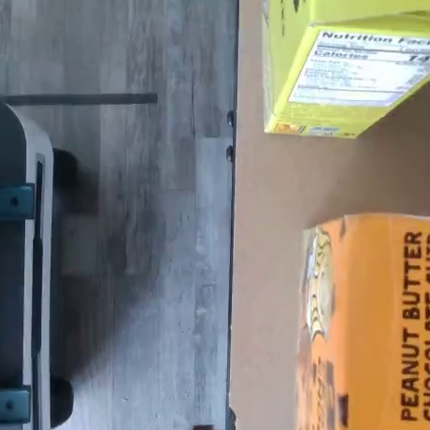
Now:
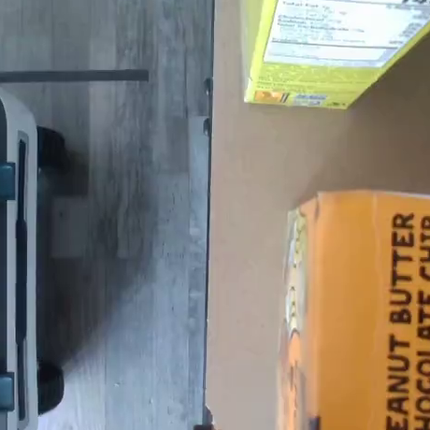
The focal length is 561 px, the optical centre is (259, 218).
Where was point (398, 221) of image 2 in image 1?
[409, 238]
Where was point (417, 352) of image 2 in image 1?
[425, 342]
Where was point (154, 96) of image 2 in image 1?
[162, 119]
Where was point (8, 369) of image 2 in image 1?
[24, 382]
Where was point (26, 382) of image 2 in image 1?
[40, 395]
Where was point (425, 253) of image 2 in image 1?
out of view
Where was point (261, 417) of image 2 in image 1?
[280, 416]
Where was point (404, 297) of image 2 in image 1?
[414, 298]
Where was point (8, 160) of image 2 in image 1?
[28, 180]
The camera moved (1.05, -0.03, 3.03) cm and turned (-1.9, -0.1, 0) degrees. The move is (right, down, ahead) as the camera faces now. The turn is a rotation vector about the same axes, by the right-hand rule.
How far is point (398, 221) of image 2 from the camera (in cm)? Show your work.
In image 1: (409, 238)
Lens distortion: small
With the camera's turn undone = (409, 238) rotated by (1.9, 0.1, 0) degrees = (410, 219)
Shift in x = 410 - 398 = 12 px
Pixels from centre = 410 - 259 = 151 px
Depth = (focal length · move right - pixels from centre · move ahead) / shift = (561 · 1.05 - 151 · 3.03) / 12 = (589.05 - 457.53) / 12 = 131.52 / 12 = 11.0 cm
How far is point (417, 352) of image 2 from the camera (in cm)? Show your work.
In image 1: (425, 342)
Lens distortion: small
With the camera's turn undone = (425, 342) rotated by (1.9, 0.1, 0) degrees = (425, 323)
Shift in y = 323 - 352 = -29 px
Pixels from centre = 323 - 218 = 105 px
Depth = (focal length · move down - pixels from centre · move ahead) / shift = (561 · (-0.03) - 105 · 3.03) / (-29) = (-16.83 - 318.15) / (-29) = -334.98 / (-29) = 11.6 cm
